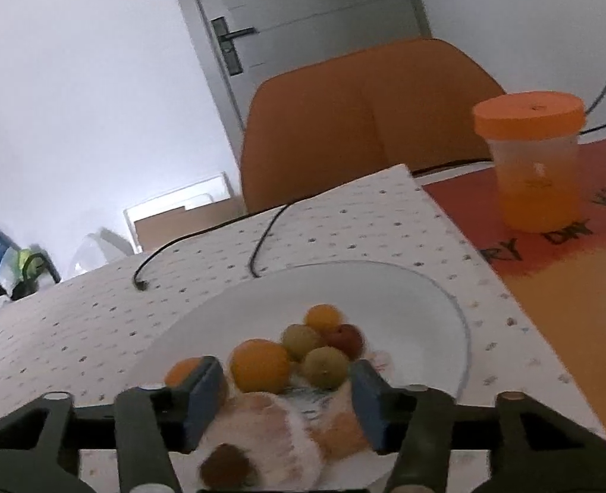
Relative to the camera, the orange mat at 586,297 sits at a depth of 10 in.
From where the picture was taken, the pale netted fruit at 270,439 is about 8 in away.
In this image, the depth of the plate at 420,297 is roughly 10 in.
